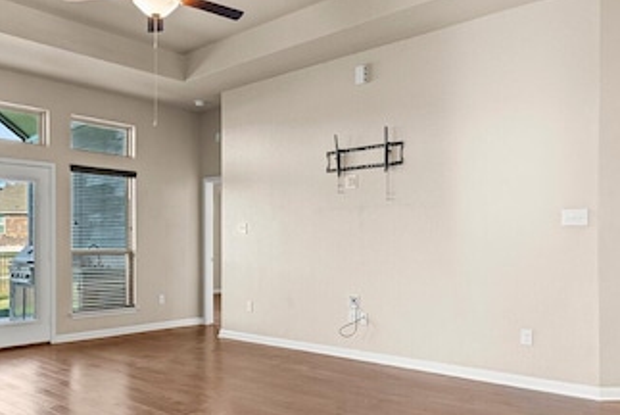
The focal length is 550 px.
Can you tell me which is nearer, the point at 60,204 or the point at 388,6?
the point at 388,6

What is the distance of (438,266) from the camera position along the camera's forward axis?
5.12m

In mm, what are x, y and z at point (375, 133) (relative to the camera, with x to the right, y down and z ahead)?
(623, -721, 5645)

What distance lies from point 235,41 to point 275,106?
88 cm

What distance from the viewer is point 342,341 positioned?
18.9 feet

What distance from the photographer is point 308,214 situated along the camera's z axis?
6.16 m

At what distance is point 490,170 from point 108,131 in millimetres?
4774

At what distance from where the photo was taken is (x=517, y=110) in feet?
15.7

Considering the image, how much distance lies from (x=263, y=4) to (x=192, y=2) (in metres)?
1.55

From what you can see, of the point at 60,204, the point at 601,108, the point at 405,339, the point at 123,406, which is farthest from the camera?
the point at 60,204

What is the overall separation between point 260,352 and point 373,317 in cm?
133

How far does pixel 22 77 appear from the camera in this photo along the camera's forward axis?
6.06 metres

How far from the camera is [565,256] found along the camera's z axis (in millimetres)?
4513

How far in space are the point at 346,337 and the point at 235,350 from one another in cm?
127

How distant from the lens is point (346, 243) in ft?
19.0

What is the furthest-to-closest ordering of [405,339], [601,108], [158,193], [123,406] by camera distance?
[158,193], [405,339], [601,108], [123,406]

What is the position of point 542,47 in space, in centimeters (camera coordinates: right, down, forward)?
(183, -126, 470)

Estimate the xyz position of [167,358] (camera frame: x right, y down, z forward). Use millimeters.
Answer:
(-1499, 1582, 5490)

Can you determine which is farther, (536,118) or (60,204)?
(60,204)

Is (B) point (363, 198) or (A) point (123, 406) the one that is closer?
(A) point (123, 406)

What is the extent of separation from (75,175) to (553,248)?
5287 millimetres

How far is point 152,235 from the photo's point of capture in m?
7.39

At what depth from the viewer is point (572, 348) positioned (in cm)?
441
